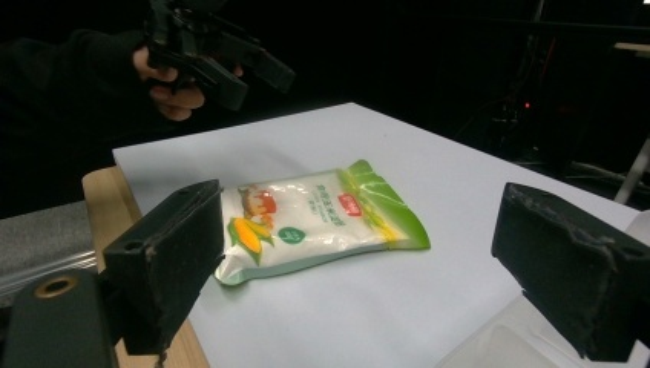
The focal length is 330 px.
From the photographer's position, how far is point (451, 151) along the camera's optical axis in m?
0.562

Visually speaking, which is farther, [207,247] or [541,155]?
[541,155]

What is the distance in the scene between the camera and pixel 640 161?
1.348 meters

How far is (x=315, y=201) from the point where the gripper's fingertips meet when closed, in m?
0.254

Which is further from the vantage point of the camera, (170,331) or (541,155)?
(541,155)

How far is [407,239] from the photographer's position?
33.5cm

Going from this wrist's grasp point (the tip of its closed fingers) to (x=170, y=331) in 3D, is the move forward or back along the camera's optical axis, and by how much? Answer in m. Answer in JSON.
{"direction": "back", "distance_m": 0.041}

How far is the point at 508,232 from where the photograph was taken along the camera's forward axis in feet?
0.288

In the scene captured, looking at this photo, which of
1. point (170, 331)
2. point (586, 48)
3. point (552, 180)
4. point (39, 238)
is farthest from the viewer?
point (586, 48)

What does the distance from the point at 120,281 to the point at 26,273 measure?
1634 millimetres

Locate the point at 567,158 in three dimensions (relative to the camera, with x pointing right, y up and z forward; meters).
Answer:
(1.272, 0.130, 1.727)

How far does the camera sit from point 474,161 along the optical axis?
1.731 ft

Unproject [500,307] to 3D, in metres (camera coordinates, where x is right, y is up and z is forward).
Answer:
(0.149, -0.105, 0.281)

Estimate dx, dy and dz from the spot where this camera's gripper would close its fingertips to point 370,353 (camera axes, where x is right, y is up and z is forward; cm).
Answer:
(2.5, -11.8, 13.0)

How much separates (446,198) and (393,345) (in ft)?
0.774

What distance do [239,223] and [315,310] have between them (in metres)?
0.108

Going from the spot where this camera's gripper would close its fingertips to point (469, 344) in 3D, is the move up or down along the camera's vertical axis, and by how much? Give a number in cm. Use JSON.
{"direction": "down", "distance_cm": 8.7}

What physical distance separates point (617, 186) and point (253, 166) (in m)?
2.054

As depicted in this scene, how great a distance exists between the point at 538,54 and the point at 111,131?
2.148 metres

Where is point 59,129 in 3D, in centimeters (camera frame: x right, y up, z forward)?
(-26.0, 5.3, 32.4)

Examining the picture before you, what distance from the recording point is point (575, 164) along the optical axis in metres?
1.935

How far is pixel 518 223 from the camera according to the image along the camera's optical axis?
83 millimetres

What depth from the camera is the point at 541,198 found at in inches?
3.22

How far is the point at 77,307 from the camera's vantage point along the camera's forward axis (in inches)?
2.10

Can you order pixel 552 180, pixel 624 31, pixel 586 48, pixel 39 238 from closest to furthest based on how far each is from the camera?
pixel 552 180 → pixel 624 31 → pixel 39 238 → pixel 586 48

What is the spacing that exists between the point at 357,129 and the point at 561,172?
1.673 m

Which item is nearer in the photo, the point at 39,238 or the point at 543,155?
the point at 39,238
